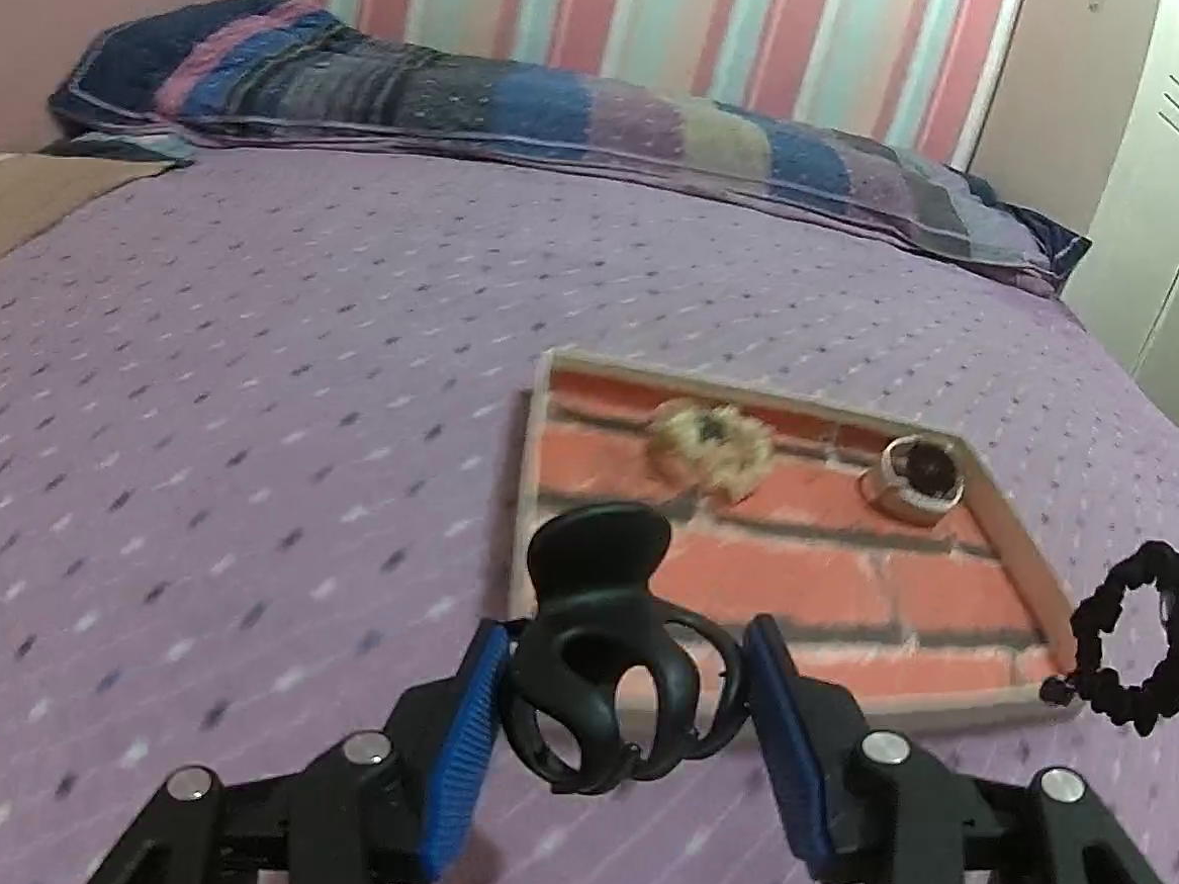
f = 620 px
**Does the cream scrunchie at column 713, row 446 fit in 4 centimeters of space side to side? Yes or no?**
No

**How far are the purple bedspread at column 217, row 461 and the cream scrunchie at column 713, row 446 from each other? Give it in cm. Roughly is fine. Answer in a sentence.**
Going straight from the purple bedspread at column 217, row 461 to the cream scrunchie at column 713, row 446 covers 29 centimeters.

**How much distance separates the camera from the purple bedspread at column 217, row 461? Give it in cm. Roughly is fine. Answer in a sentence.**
Measured from the camera, the purple bedspread at column 217, row 461 is 29 centimeters away.

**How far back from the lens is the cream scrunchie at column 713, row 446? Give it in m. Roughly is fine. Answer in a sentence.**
Relative to the camera, the cream scrunchie at column 713, row 446 sits at a depth of 0.37 meters.

